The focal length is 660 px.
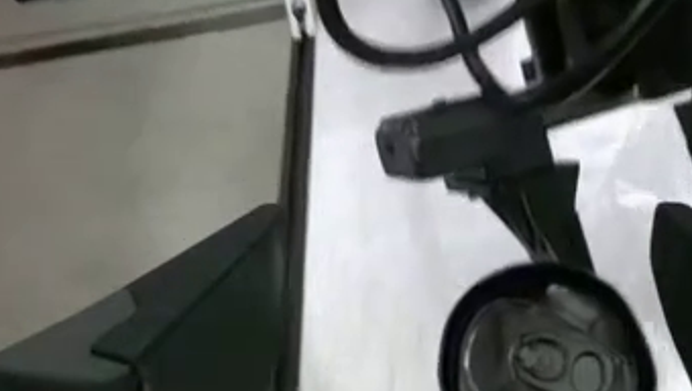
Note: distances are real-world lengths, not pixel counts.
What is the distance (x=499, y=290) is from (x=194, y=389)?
13.0cm

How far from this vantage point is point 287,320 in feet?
1.229

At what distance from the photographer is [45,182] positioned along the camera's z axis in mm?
1706

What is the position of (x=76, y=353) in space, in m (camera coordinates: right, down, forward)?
(-0.024, 0.014, 0.065)

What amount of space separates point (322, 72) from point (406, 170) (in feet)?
0.890

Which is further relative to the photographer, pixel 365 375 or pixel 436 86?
pixel 436 86

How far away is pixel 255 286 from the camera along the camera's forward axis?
0.289 feet

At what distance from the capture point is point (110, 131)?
175.4 cm

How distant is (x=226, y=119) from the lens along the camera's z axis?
166.8 centimetres

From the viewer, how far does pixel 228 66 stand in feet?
5.854

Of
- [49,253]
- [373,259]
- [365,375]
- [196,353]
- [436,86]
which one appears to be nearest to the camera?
[196,353]

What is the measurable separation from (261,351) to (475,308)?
0.346 feet

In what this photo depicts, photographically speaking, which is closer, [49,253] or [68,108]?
[49,253]

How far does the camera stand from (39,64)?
199.9 cm

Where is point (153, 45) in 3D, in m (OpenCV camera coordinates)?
(-0.540, -0.426, 1.917)

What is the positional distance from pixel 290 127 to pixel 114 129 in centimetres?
141.9

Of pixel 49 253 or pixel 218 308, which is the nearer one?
pixel 218 308

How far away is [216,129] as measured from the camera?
5.443 feet

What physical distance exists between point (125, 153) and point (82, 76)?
1.232 ft

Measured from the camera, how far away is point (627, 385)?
16.6cm

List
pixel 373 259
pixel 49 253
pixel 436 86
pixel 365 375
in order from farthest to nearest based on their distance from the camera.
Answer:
1. pixel 49 253
2. pixel 436 86
3. pixel 373 259
4. pixel 365 375

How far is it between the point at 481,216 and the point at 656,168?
0.103 meters

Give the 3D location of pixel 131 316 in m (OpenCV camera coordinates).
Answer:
(-0.022, 0.012, 0.072)
